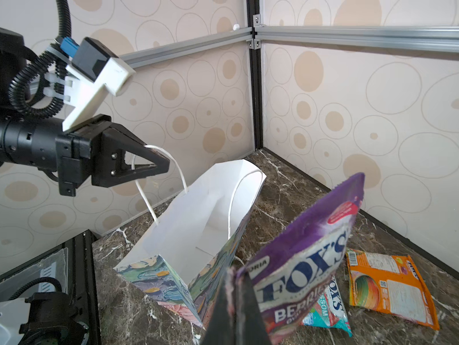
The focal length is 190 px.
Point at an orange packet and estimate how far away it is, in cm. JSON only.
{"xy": [388, 288], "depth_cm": 40.4}
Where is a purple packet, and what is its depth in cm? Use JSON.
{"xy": [291, 268], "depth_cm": 10.1}
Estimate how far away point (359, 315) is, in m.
0.402
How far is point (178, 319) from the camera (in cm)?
43.3
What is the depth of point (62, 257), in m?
0.577
